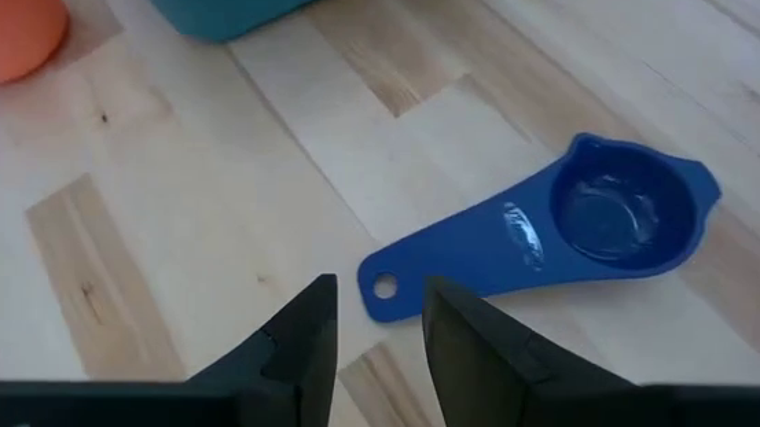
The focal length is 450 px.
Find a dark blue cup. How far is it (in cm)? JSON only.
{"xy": [601, 221], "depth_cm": 17.7}
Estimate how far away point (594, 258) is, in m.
0.166
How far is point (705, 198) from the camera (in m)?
0.158
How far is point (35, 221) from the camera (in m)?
0.216
